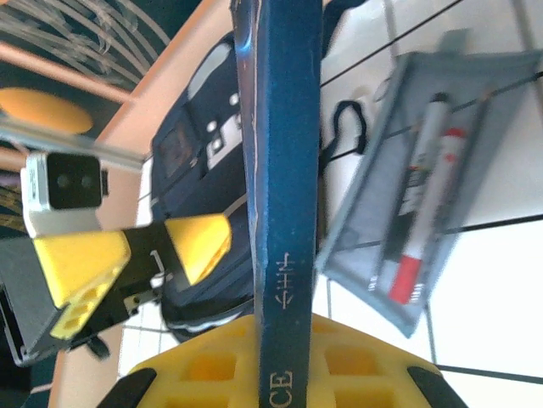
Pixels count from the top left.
How far off is the surface at column 536, row 218 from whoever took this picture? Roughly is fine. -> 9 inches
Tell me how far into the scene the surface at column 72, row 128 sits, measured from the camera. Roughly is fine. -> 31 inches
the depth at the surface at column 243, row 333? Roughly is fine. -> 3 inches
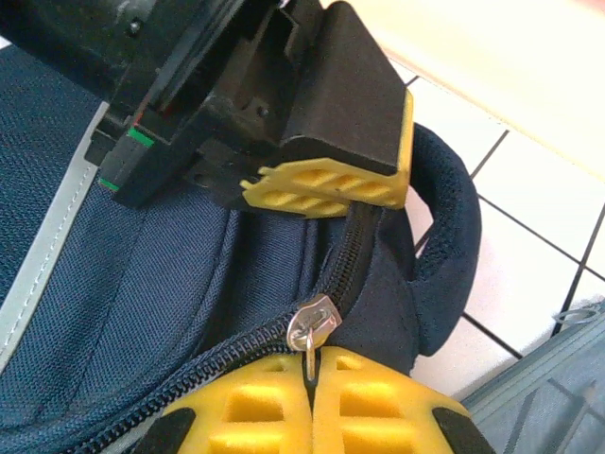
How far off is the surface at column 421, row 418 from whoever took this picture? Roughly is fine. -> 2 inches
Tell me how far into the scene the surface at column 503, row 256 sits, measured from the camera. Roughly is fine. -> 10 inches
the depth at the surface at column 184, row 95? Roughly is fine. -> 3 inches
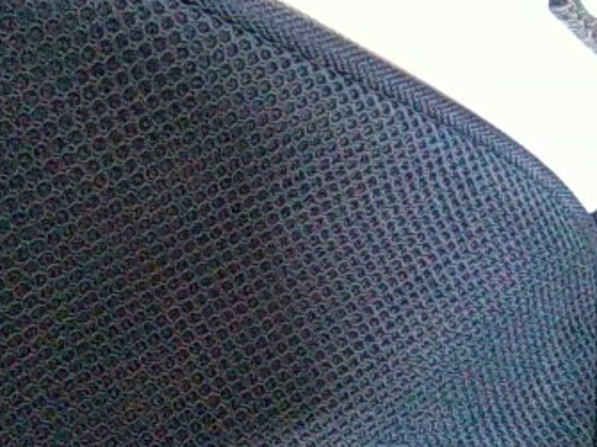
How far off is the surface at column 266, row 22 from whoever took this picture? Roughly is fine. -> 4 inches
Tell me how far into the scene the surface at column 122, row 31 sits, measured from the camera. Roughly is fine. -> 4 inches
the depth at the surface at column 8, row 414? Roughly is fine. -> 3 inches
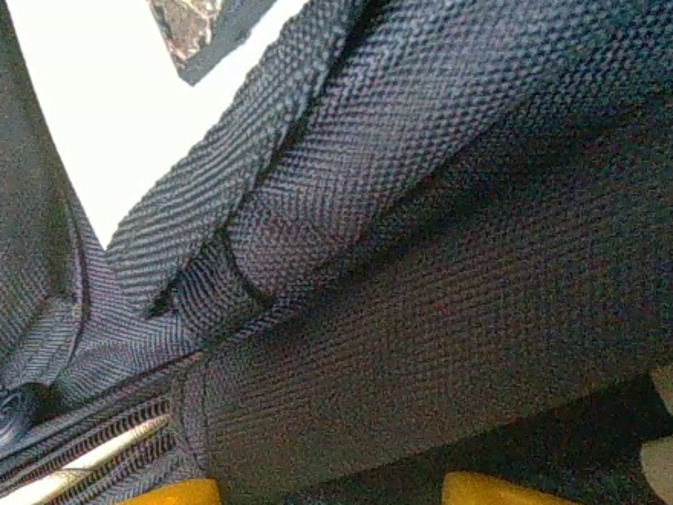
How far off is the surface at column 112, row 346 from whoever took this picture? Roughly is fine. -> 4 inches
Tell me how far into the scene the surface at column 184, row 66 sits, measured from the camera. Roughly is fine. -> 3 inches
the depth at the surface at column 378, row 429? Roughly is fine. -> 3 inches
